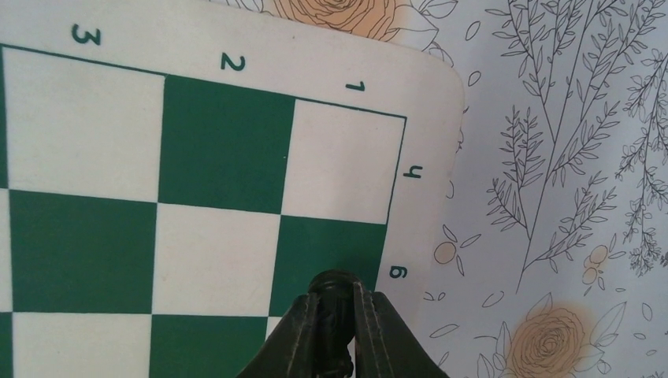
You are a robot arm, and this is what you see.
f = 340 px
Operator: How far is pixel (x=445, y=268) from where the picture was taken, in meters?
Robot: The camera is 0.132 m from pixel (x=445, y=268).
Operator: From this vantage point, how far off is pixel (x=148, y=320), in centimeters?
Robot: It's about 10.8 cm away.
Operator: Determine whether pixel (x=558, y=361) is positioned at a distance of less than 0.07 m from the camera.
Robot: no
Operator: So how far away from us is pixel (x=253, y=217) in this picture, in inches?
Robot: 4.3 in from the camera.
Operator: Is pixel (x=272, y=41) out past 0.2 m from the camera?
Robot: no
